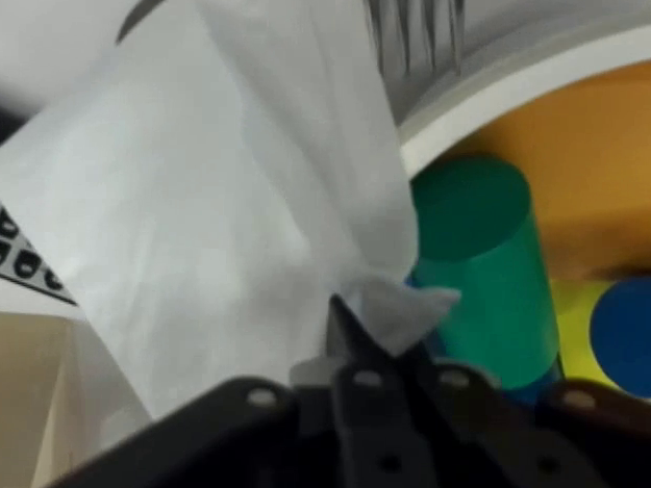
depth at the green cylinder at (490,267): 173 millimetres
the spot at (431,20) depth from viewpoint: 194 millimetres
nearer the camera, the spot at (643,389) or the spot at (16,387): the spot at (643,389)
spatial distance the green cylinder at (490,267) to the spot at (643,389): 58 millimetres
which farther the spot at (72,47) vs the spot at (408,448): the spot at (72,47)
